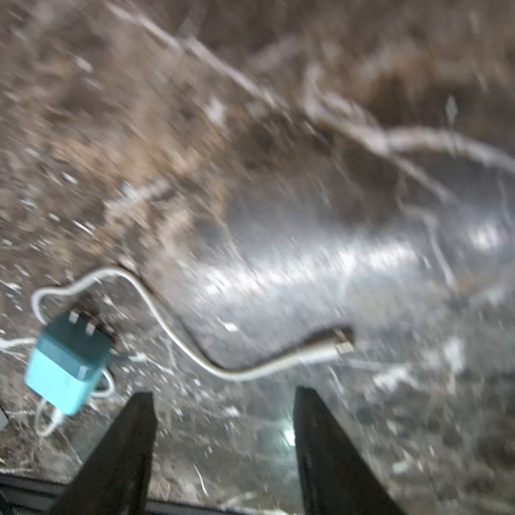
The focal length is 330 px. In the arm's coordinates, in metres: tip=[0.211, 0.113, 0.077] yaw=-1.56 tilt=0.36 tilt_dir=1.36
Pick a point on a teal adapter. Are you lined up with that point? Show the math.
Teal adapter: pixel (67, 364)
Spot straight below the gripper: (276, 277)
Offset right in the picture ≈ -0.116 m
Offset up in the picture ≈ -0.063 m
Picture right, in the arm's axes = (cos(yaw), sin(yaw)) = (cos(-1.56), sin(-1.56)) = (0.011, -1.000)
Picture up, in the arm's axes = (-sin(yaw), cos(yaw)) = (1.000, 0.011)
Move = offset right × picture right + offset up × picture up = -0.116 × (0.011, -1.000) + (-0.063) × (1.000, 0.011) = (-0.064, 0.115) m
New position = tip + move = (0.211, 0.113) + (-0.064, 0.115) = (0.147, 0.228) m
Distance to move = √((-0.064)² + 0.115²) = 0.132 m
Lined up (within 0.02 m)? 0.132 ≥ 0.02, so no
